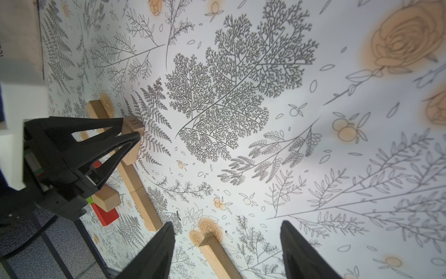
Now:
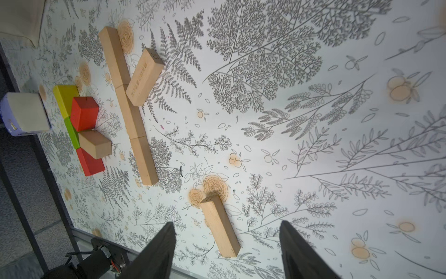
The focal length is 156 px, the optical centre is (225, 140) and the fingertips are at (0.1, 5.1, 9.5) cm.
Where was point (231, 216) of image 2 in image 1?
[230, 255]
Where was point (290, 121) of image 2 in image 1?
[256, 167]
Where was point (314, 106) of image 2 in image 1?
[273, 151]
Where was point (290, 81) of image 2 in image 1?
[246, 131]
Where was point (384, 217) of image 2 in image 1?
[369, 253]
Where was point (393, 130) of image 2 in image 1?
[352, 169]
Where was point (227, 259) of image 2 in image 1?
out of view
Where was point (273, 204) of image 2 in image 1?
[263, 242]
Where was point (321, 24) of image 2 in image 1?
[258, 79]
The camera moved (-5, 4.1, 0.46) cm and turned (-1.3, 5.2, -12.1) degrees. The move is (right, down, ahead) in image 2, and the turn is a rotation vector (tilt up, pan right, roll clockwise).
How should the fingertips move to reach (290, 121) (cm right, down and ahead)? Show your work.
Same point in image 1: (256, 167)
Lens distortion: small
With the camera's turn undone = (256, 167) rotated by (1.3, -5.2, 12.1) degrees = (236, 167)
Disparity in x = 236 - 290 = -54 px
Pixels from centre = 236 - 225 = 11 px
Depth = (focal length · move right - pixels from centre · move ahead) / disparity = (156 · (-5) - 11 · 0.46) / (-54) = (-780 - 5.06) / (-54) = -785.06 / (-54) = 14.5 cm
Right of the camera ≈ 6.0 cm
Down from the camera ≈ -1.6 cm
From the fingertips = (right, down, depth) - fingertips = (6.0, -1.6, 14.5) - (0.1, 5.1, 9.5) = (5.9, -6.7, 5.0) cm
If I closed now, would that point be between the fingertips? no
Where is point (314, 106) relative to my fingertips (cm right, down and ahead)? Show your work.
Same point in image 1: (273, 151)
Lens distortion: small
With the camera's turn undone = (273, 151) rotated by (1.3, -5.2, 12.1) degrees = (255, 155)
Disparity in x = 255 - 314 = -59 px
Pixels from centre = 255 - 225 = 30 px
Depth = (focal length · move right - pixels from centre · move ahead) / disparity = (156 · (-5) - 30 · 0.46) / (-59) = (-780 - 13.8) / (-59) = -793.8 / (-59) = 13.5 cm
Right of the camera = (x - centre x) · depth / focal length = (314 - 225) · 13.5 / 156 = 7.7 cm
Down from the camera = (y - centre y) · depth / focal length = (106 - 140) · 13.5 / 156 = -2.9 cm
From the fingertips = (right, down, depth) - fingertips = (7.7, -2.9, 13.5) - (0.1, 5.1, 9.5) = (7.6, -8.0, 4.0) cm
If I closed now, would that point be between the fingertips? no
